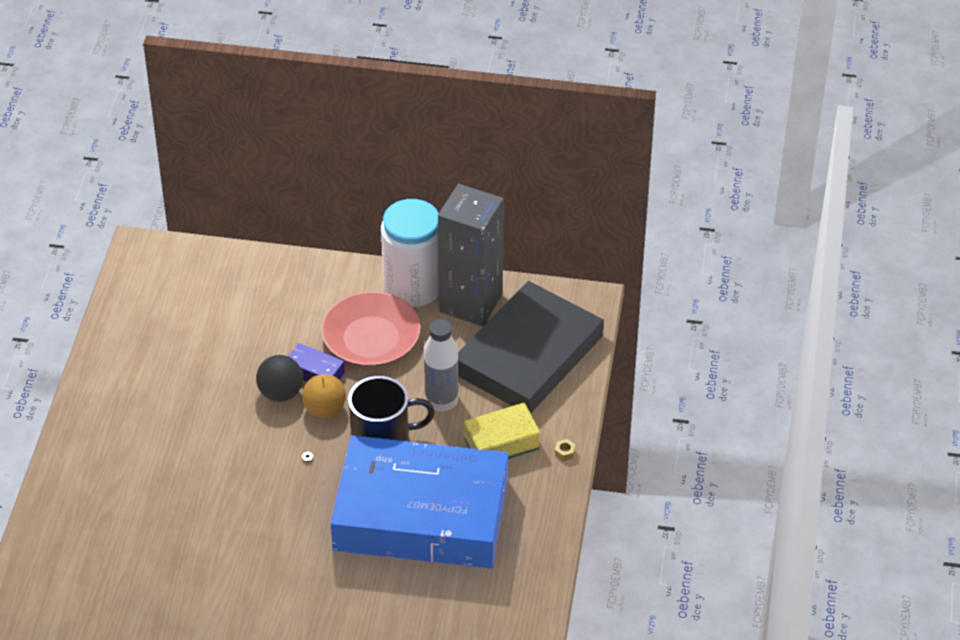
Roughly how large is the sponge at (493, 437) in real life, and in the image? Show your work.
Actual size ≈ 9.8 cm
Edges: (468, 445), (535, 425)
Size in pixels = √((535 - 468)² + (445 - 425)²) = 70 px
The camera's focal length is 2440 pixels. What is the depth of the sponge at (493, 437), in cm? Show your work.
Depth = focal length · actual size / size in pixels = 2440 · 9.8 / 70 = 341.6 cm
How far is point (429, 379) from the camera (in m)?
3.40
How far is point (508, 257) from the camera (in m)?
3.97
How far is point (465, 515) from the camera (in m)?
3.24
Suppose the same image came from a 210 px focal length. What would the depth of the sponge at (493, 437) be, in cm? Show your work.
Depth = focal length · actual size / size in pixels = 210 · 9.8 / 70 = 29.4 cm
